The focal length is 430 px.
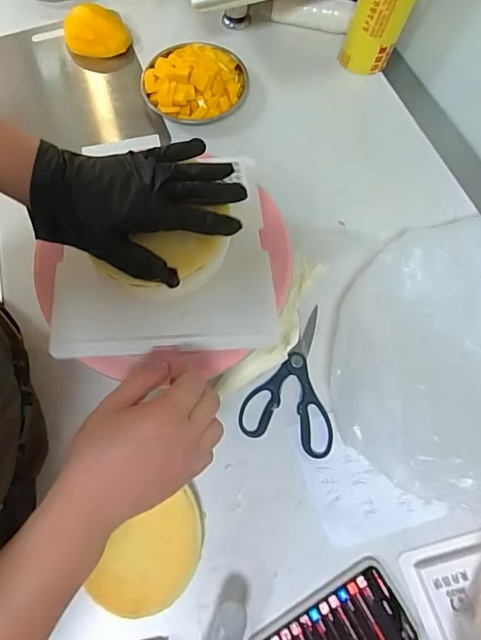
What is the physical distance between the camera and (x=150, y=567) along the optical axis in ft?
1.692

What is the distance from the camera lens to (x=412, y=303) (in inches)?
22.86

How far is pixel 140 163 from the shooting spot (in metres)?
0.376

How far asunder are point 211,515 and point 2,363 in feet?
1.014

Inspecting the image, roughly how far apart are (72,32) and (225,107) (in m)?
0.354

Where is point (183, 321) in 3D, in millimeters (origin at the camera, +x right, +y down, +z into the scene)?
(-64, -5, 454)

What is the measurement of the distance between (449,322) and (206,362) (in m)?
0.320

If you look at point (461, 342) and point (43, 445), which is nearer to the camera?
point (43, 445)

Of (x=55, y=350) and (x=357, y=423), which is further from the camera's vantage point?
(x=357, y=423)

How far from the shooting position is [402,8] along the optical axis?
0.614m

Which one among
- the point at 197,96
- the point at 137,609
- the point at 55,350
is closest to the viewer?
the point at 55,350

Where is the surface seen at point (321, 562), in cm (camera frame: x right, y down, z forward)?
(7.4, 24.5, 56.8)

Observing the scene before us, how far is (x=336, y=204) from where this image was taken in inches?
27.06

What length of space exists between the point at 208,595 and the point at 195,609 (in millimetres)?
19

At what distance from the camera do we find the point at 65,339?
448mm

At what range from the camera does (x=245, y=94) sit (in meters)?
0.698

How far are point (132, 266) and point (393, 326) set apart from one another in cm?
33.4

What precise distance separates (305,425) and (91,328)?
0.974 ft

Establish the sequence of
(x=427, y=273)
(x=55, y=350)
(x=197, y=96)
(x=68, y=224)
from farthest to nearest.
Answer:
(x=197, y=96), (x=427, y=273), (x=55, y=350), (x=68, y=224)

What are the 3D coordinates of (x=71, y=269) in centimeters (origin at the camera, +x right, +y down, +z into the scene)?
(-19.7, -6.0, 46.9)

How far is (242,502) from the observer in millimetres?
573

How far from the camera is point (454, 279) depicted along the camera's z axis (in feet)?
2.053
